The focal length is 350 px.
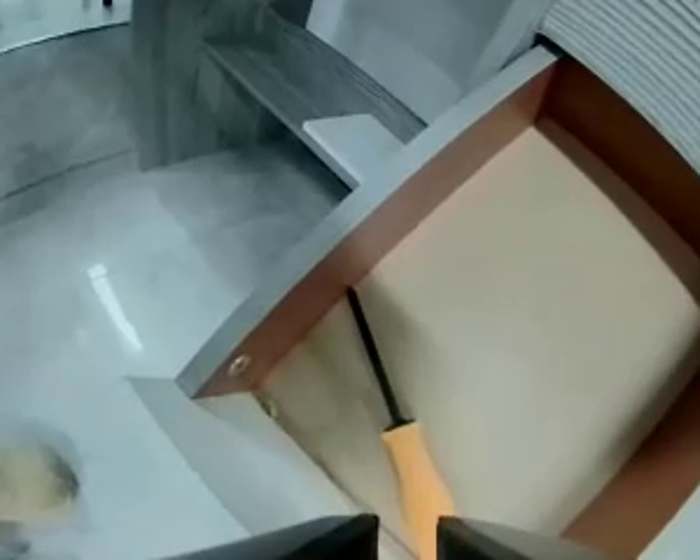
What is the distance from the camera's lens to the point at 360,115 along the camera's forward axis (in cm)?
53.0

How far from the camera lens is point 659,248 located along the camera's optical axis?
155mm

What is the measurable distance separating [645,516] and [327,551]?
132 millimetres

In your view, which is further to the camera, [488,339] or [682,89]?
[488,339]

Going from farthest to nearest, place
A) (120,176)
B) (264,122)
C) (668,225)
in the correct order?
(264,122) > (120,176) > (668,225)

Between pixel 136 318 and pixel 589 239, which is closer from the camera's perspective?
pixel 589 239

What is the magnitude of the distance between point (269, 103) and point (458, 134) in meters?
0.46

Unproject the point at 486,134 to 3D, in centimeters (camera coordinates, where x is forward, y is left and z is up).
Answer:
(16.0, -6.3, 7.3)

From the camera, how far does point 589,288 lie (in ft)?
0.53

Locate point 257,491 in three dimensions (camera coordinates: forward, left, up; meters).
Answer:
(0.119, 0.038, -0.079)

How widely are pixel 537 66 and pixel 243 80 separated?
528 millimetres

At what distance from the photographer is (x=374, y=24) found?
64.8cm

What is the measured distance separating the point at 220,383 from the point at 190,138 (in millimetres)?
759

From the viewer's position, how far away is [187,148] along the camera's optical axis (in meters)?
0.77

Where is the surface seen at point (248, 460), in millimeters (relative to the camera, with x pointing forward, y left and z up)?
(134, 45, -73)

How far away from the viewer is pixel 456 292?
0.18 meters

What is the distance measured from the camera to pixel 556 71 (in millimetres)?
150

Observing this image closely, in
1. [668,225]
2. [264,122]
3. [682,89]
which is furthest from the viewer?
[264,122]

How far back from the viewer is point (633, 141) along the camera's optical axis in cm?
14.5

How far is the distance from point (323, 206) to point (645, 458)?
76.7 centimetres

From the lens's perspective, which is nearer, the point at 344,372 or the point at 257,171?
the point at 344,372

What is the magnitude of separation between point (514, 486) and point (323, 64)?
0.64 metres

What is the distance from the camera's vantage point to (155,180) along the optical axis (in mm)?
739
